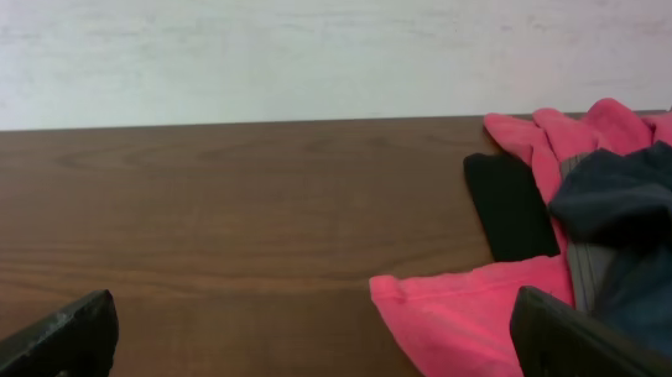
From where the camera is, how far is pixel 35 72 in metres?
0.540

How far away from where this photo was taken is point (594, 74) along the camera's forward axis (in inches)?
23.48

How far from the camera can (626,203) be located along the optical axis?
0.282 m

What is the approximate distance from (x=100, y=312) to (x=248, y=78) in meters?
0.516

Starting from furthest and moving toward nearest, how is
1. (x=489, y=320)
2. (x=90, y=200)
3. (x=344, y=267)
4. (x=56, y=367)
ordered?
(x=90, y=200) > (x=344, y=267) > (x=489, y=320) > (x=56, y=367)

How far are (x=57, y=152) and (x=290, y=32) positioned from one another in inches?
14.07

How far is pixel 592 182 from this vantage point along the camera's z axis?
0.366 meters

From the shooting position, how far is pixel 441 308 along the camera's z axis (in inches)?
11.94

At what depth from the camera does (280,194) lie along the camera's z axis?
43.9cm

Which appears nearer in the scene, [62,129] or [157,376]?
[157,376]

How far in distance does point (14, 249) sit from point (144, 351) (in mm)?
197

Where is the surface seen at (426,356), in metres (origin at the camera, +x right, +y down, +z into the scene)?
(0.058, 0.109, 0.267)

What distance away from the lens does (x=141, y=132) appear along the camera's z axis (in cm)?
57.4

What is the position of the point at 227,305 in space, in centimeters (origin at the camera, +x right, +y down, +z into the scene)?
(-8.4, 9.1, 30.8)

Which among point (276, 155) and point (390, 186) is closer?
point (390, 186)

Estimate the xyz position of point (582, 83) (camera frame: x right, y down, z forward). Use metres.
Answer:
(0.360, -0.155, 0.602)

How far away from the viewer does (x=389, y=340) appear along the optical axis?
0.285 m

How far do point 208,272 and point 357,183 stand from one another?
0.195 meters

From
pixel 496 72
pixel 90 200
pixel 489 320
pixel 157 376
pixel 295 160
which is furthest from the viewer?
pixel 496 72

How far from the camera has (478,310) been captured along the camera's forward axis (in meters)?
0.300

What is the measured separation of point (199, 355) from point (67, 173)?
340 millimetres

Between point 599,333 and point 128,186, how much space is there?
0.476 m

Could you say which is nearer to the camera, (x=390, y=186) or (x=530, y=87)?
(x=390, y=186)
